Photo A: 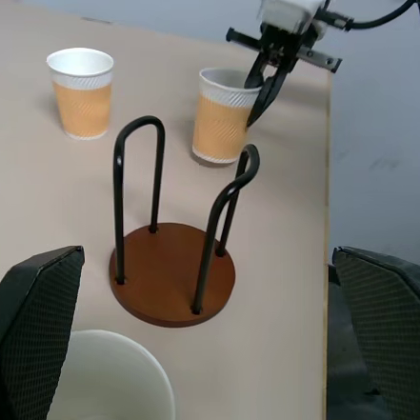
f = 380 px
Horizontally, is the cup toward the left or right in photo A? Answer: left
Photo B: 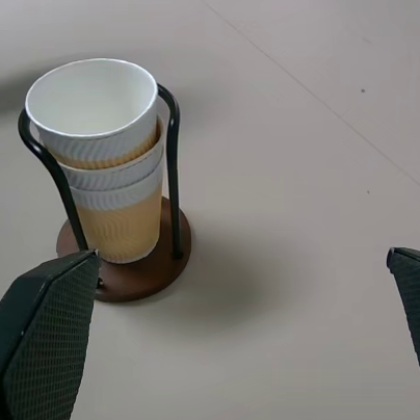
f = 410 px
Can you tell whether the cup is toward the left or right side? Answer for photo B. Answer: left
